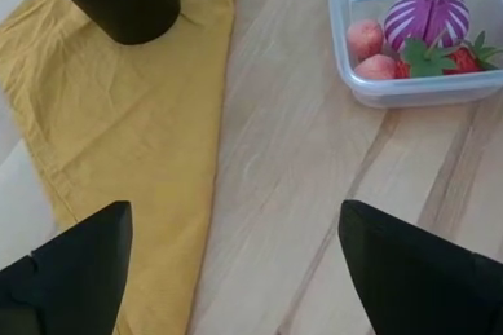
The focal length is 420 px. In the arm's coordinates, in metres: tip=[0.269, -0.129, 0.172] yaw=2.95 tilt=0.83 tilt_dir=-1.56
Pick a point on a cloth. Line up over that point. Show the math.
Cloth: pixel (115, 105)
Going straight down, the gripper lands at: (280, 301)
Offset right in the image ≈ -0.130 m
Offset up in the image ≈ 0.170 m
Image right, in the arm's axes = (cos(yaw), sin(yaw)) = (cos(2.95), sin(2.95)) = (-0.982, 0.190)
Image up, in the arm's axes = (-sin(yaw), cos(yaw)) = (-0.190, -0.982)
Move = offset right × image right + offset up × image up = -0.130 × (-0.982, 0.190) + 0.170 × (-0.190, -0.982) = (0.095, -0.192) m
New position = tip + move = (0.269, -0.129) + (0.095, -0.192) = (0.364, -0.321) m
Length of the move = √(0.095² + (-0.192)²) = 0.214 m
Lined up to begin with (within 0.02 m)? 0.214 ≥ 0.02, so no
